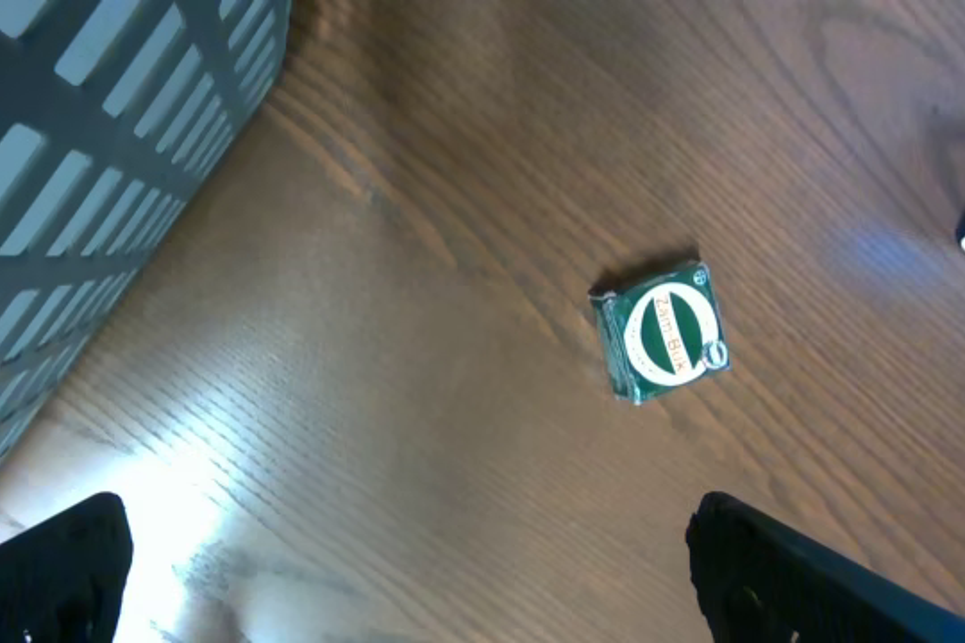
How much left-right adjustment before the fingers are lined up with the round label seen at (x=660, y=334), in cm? right 14.0
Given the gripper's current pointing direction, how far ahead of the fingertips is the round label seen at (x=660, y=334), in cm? 21.1
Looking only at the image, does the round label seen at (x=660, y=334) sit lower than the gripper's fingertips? no
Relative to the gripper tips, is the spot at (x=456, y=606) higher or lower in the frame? lower
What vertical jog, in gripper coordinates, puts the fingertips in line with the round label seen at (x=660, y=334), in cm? down 7.3
